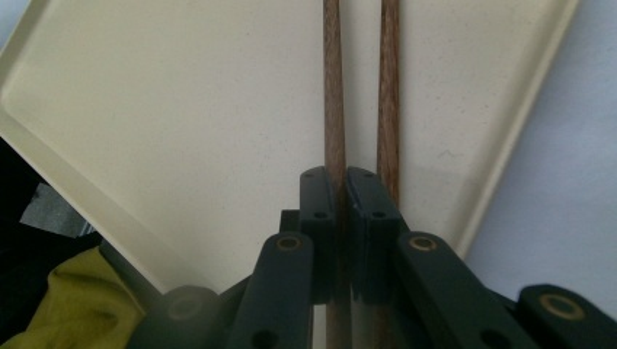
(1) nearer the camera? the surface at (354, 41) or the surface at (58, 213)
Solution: The surface at (354, 41)
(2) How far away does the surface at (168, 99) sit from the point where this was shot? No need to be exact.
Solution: 7 inches
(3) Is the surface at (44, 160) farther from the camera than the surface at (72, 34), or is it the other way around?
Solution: The surface at (72, 34)
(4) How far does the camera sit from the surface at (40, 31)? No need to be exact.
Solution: 11 inches
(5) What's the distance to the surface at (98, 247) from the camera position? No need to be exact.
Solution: 11 inches
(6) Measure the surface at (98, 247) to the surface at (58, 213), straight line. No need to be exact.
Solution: 80 inches
